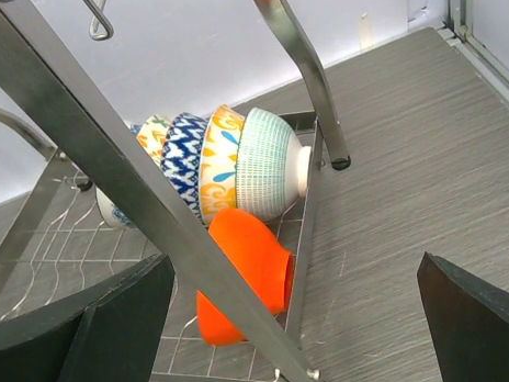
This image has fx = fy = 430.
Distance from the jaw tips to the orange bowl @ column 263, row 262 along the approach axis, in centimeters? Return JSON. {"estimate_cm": 9.6}
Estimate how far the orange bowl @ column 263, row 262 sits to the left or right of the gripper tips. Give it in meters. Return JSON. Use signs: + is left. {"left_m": 0.025}
